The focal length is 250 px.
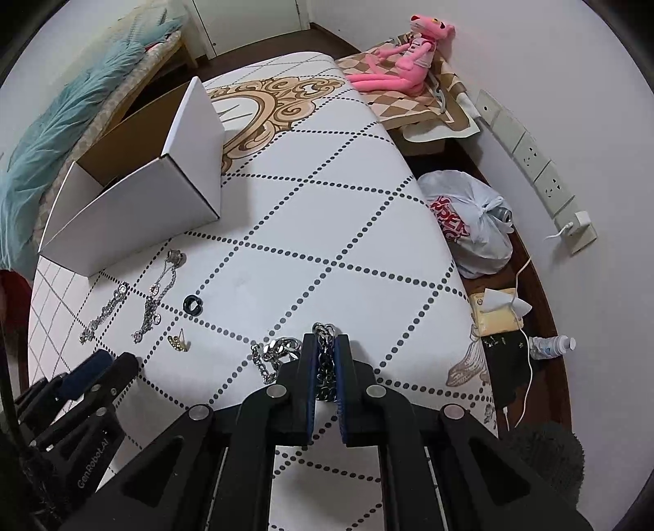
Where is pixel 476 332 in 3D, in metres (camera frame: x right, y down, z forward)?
(0.088, 0.032, 0.125)

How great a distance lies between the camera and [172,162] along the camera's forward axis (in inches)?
4.28

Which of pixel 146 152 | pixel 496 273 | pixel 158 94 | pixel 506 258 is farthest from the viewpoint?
pixel 158 94

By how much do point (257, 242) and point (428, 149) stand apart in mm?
628

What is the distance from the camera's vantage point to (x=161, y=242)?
171 mm

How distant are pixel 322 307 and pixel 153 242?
0.147m

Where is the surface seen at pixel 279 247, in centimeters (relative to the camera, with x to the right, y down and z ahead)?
(-2.8, -1.9, 15.5)

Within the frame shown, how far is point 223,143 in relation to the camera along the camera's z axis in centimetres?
19.8

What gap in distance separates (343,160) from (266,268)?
98mm

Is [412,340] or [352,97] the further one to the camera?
[352,97]

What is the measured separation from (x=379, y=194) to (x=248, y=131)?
14.4cm

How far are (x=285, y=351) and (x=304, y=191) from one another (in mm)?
106

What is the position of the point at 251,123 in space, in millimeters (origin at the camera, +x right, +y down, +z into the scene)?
(-72, -152, 207)

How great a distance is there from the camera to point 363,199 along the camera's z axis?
160mm

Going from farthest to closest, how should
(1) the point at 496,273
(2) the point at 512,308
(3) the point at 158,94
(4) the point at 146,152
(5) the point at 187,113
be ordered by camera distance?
(3) the point at 158,94 → (1) the point at 496,273 → (2) the point at 512,308 → (4) the point at 146,152 → (5) the point at 187,113

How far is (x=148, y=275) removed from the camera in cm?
16.3

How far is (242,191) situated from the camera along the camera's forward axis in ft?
0.576

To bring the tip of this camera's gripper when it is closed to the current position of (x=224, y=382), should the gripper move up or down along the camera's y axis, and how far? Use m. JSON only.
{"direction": "down", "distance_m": 0.025}

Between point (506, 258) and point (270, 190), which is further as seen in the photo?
point (506, 258)

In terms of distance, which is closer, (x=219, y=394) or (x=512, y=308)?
(x=219, y=394)

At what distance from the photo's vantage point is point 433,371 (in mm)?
120

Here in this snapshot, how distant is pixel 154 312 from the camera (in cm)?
15.1

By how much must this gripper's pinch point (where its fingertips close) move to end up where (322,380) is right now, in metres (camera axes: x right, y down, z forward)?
(-0.003, 0.014, -0.012)

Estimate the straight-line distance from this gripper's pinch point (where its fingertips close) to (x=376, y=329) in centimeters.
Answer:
2.8

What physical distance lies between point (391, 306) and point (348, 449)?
82 mm

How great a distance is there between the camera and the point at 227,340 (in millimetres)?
139

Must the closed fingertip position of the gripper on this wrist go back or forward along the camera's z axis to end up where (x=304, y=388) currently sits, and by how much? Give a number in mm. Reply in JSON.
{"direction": "back", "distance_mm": 53}
